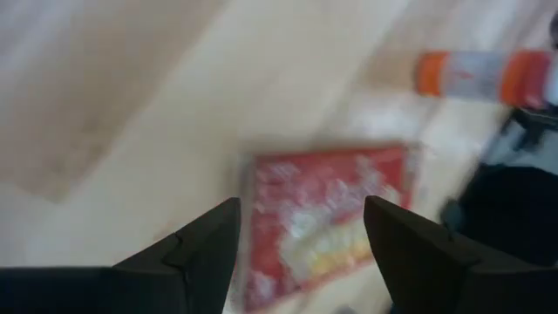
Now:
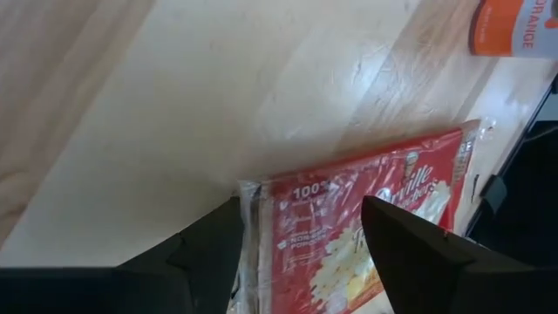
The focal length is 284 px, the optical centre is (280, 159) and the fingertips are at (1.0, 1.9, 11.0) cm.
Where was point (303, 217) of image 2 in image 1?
[277, 189]
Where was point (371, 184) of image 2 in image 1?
[333, 176]
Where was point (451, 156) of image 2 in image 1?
[399, 168]
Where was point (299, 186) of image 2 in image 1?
[276, 166]
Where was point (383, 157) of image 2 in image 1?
[342, 157]
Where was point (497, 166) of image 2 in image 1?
[451, 189]
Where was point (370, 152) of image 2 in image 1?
[331, 151]
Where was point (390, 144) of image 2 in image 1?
[348, 149]
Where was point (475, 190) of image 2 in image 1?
[427, 203]
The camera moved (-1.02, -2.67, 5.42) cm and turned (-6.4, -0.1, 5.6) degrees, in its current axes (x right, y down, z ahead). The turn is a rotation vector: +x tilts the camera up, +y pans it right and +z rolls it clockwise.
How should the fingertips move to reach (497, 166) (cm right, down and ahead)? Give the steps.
Same point in image 1: (451, 189)
Lens distortion: small
Corrected for the turn = (451, 189) rotated by (6.4, 0.1, -5.6) degrees = (452, 140)
Shift in x = 452 - 497 = -45 px
Pixels from centre = 452 - 280 = 172 px
Depth = (focal length * move right - pixels from centre * move ahead) / shift = (284 * (-1.02) - 172 * 5.42) / (-45) = (-289.68 - 932.24) / (-45) = -1221.92 / (-45) = 27.2 cm
Right of the camera ≈ 21.1 cm
Down from the camera ≈ 0.6 cm
Offset = (right, down, depth) - fingertips = (21.1, 0.6, 27.2) - (1.0, 1.9, 11.0) = (20.1, -1.3, 16.2) cm
Would closing now pinch that exact spot? no
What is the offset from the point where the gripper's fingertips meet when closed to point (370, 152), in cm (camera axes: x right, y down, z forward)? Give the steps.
Same point in image 1: (331, 151)
Lens distortion: small
Corrected for the turn = (331, 151) rotated by (6.4, 0.1, -5.6) degrees = (329, 114)
Shift in x = 329 - 370 = -41 px
Pixels from centre = 329 - 280 = 49 px
Depth = (focal length * move right - pixels from centre * move ahead) / shift = (284 * (-1.02) - 49 * 5.42) / (-41) = (-289.68 - 265.58) / (-41) = -555.26 / (-41) = 13.5 cm
Right of the camera = (x - centre x) * depth / focal length = (370 - 280) * 13.5 / 284 = 4.3 cm
Down from the camera = (y - centre y) * depth / focal length = (152 - 159) * 13.5 / 284 = -0.3 cm
Offset = (right, down, depth) - fingertips = (4.3, -0.3, 13.5) - (1.0, 1.9, 11.0) = (3.3, -2.2, 2.5) cm
Would closing now pinch that exact spot? no
